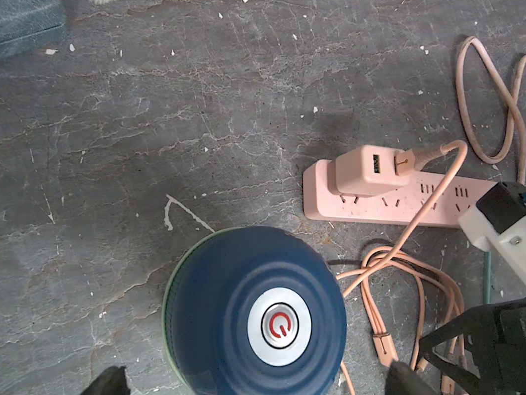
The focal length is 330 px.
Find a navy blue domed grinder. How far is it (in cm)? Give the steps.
Pixel: (230, 286)
Edges: (187, 385), (325, 262)
Apparent size = √((325 − 187)² + (385 − 262)²) = 185 px
True size ≈ 7.8 cm
Distance = focal length × true size / apparent size = 330 × 7.8 / 185 = 13.9 cm
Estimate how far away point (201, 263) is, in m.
0.148
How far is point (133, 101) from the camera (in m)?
0.252
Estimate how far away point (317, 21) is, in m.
0.329
